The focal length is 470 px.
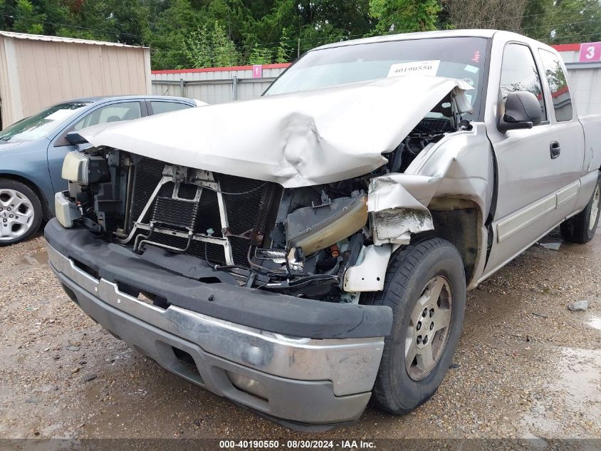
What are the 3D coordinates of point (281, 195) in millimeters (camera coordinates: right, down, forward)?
(-84, -132, 2104)

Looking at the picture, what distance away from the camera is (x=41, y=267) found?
4.58 metres

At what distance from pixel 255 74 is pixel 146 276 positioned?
42.2 feet

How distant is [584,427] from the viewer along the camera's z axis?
93.3 inches

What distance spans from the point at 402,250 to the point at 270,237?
603mm

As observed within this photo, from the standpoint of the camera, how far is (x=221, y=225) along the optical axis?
2225 millimetres

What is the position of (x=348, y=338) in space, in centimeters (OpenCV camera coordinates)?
(18, 42, 176)

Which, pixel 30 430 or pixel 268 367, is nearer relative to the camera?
pixel 268 367

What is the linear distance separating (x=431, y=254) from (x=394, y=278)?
286 mm

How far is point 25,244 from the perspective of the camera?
5.21 metres

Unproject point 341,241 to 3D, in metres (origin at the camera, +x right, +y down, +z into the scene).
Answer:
(0.17, 0.07, 2.01)

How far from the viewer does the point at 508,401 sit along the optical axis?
256 centimetres

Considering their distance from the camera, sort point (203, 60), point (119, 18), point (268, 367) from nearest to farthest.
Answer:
point (268, 367), point (203, 60), point (119, 18)

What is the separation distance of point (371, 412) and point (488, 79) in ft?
6.87

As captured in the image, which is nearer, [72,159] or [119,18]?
[72,159]

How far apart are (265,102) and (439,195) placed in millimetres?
996

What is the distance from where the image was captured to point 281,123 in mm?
2074

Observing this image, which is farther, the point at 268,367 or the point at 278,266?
the point at 278,266

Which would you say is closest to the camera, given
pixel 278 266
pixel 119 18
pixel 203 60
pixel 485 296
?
pixel 278 266

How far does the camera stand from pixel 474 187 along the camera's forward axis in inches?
96.9

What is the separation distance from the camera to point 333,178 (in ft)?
6.28

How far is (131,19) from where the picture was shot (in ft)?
111

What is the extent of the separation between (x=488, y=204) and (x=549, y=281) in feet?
6.99
